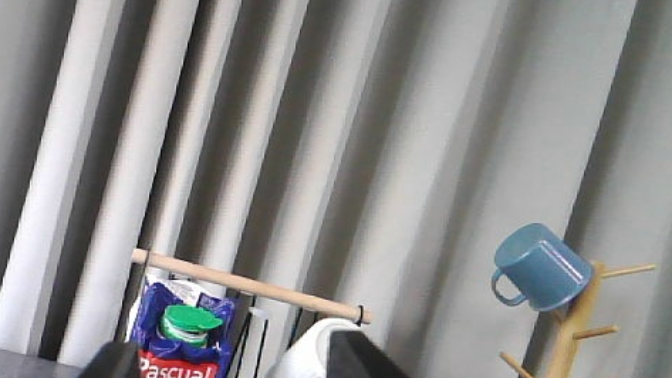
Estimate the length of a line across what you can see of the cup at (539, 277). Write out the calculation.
Physical size ≈ 9.3 cm
Edges: (500, 244), (567, 301)
Size in pixels = √((567 − 500)² + (301 − 244)²) = 88 px
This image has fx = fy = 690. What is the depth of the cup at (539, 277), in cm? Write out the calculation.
Depth = focal length × physical size ÷ size in pixels = 690 × 9.3 ÷ 88 = 72.9 cm
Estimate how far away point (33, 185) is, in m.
0.79
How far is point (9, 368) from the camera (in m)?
0.75
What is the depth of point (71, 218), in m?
0.81
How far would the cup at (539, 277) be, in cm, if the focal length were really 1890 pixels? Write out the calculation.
Depth = focal length × physical size ÷ size in pixels = 1890 × 9.3 ÷ 88 = 199.7 cm
